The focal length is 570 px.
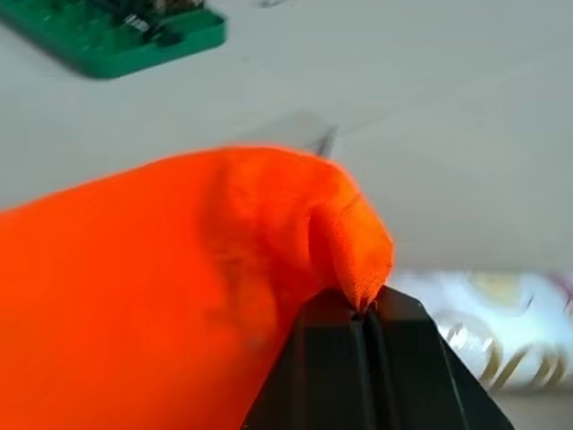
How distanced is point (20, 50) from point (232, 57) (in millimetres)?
121

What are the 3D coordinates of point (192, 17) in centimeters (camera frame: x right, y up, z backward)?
(-5.8, 12.1, -35.9)

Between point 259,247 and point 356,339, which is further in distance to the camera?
point 259,247

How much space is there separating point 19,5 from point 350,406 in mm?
387

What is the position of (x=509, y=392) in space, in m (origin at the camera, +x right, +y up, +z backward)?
(0.071, -0.057, -0.174)

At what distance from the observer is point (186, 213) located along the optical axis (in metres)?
0.124

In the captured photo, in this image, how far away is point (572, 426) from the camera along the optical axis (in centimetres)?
16.4

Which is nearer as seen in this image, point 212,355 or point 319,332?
point 319,332

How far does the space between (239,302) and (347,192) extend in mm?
31

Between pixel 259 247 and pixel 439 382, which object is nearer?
pixel 439 382

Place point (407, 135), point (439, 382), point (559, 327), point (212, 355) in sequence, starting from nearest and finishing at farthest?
point (439, 382) → point (212, 355) → point (559, 327) → point (407, 135)

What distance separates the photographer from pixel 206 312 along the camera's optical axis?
4.50 inches

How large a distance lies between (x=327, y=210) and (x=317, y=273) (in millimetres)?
11

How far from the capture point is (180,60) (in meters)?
0.340

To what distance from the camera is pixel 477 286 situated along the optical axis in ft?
0.595

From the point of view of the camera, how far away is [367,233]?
0.093 meters

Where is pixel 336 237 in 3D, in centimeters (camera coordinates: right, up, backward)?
(0.8, -0.4, -9.1)

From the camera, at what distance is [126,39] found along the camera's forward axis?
0.338 m

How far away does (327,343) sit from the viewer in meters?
0.072

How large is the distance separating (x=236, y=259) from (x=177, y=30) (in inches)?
10.38

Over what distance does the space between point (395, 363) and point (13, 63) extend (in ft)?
1.041

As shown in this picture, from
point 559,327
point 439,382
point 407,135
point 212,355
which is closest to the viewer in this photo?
point 439,382

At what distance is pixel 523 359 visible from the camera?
169mm
